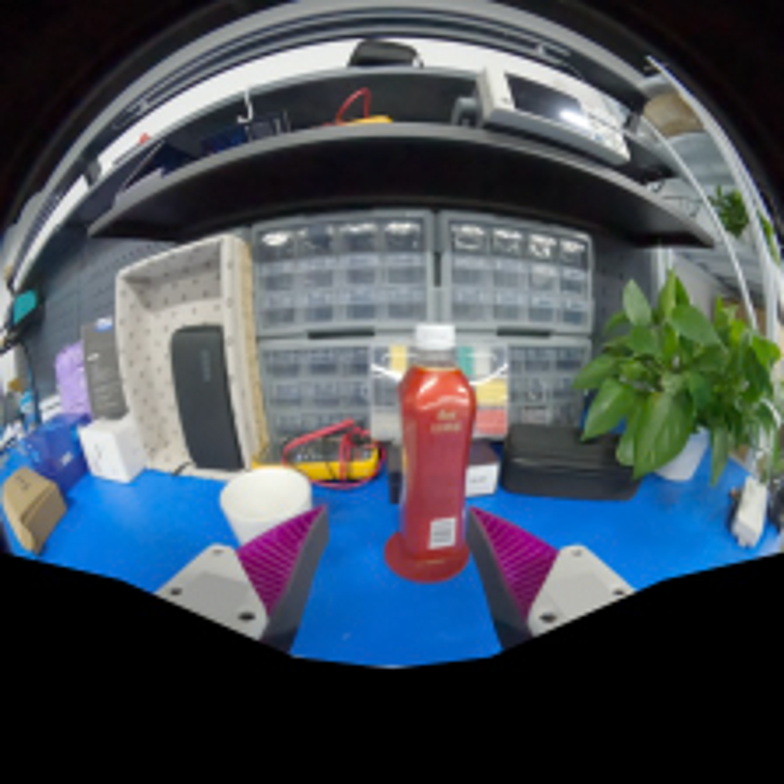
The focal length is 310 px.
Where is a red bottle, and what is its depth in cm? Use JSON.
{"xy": [435, 400], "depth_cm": 21.1}
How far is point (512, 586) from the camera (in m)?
0.08
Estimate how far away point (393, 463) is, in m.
0.37
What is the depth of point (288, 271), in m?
0.41
